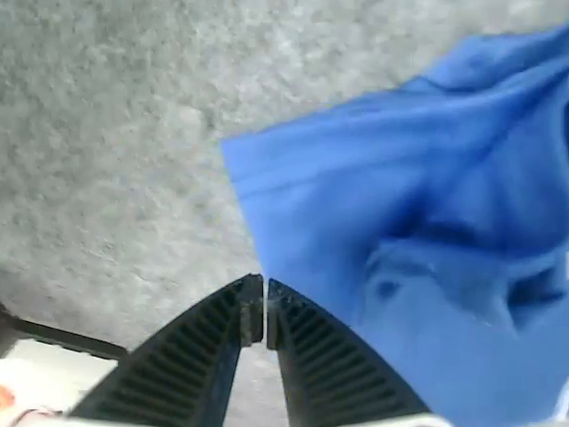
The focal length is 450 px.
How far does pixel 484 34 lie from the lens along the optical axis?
13.2 centimetres

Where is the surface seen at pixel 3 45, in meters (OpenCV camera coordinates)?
(-0.096, -0.058, 0.155)

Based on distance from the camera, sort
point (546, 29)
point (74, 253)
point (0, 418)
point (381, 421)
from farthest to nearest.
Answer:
point (0, 418) > point (74, 253) > point (546, 29) > point (381, 421)

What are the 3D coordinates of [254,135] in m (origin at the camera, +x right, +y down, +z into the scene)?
(-0.011, -0.028, 0.162)

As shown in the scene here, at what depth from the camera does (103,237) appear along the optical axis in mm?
200

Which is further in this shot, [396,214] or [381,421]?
[396,214]

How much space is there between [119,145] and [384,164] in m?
0.099

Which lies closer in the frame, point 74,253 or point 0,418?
point 74,253

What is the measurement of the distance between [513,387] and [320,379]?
0.407 feet

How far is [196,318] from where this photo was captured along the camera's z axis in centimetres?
11.0

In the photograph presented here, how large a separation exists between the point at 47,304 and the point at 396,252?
0.177m

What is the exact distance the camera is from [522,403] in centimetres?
17.9

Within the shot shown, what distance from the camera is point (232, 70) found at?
149 millimetres

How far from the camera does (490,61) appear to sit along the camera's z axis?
0.134 m

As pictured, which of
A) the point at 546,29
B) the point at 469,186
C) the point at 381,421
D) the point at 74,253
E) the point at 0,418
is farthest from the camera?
the point at 0,418

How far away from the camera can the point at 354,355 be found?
3.88 inches

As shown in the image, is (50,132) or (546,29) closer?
(546,29)

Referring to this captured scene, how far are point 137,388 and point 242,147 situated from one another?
99 mm

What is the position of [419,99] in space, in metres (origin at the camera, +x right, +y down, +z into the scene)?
(0.044, -0.037, 0.144)

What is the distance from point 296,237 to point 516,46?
101 millimetres

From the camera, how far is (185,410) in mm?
82

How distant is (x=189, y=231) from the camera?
0.192 m

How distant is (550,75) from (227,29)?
0.099 metres
